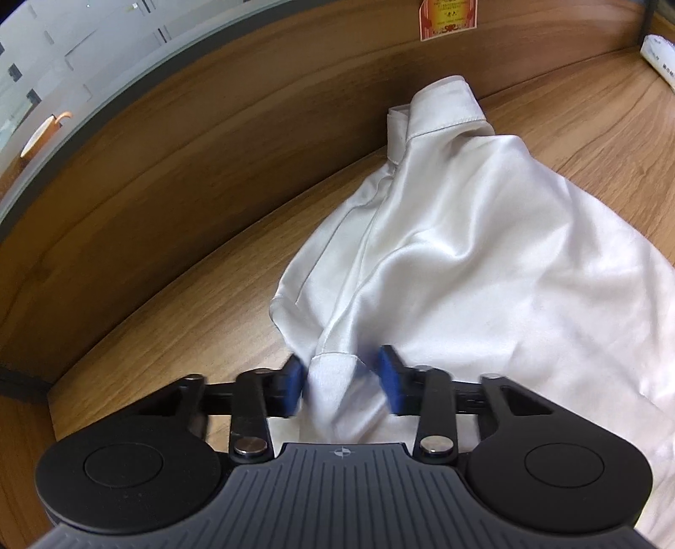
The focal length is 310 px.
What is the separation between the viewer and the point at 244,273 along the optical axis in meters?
0.182

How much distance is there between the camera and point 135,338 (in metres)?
0.178

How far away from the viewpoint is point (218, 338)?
6.63 inches

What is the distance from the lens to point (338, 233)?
0.592 feet

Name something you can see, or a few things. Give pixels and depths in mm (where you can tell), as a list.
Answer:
- wooden table (177,308): 181 mm
- white satin shirt (476,257): 149 mm
- wooden back panel (168,168): 132 mm
- red-and-yellow sticker (446,16)

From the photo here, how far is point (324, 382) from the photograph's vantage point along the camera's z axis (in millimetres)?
127

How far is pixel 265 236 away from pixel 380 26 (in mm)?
143

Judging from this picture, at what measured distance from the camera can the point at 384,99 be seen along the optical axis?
17.3 cm

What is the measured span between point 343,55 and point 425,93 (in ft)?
0.204

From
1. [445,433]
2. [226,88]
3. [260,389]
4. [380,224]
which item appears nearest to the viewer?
[445,433]

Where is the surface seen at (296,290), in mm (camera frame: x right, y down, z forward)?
(-25, 4, 171)

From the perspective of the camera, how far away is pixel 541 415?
0.061 meters

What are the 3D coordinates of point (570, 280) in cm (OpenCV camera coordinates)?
(12.8, -0.2, 14.3)

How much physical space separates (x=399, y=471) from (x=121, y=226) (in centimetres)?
17.1

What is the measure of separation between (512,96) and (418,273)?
20.6 cm

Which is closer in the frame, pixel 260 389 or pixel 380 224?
pixel 260 389

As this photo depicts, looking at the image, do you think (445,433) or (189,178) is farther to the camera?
(189,178)

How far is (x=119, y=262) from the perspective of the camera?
154 millimetres
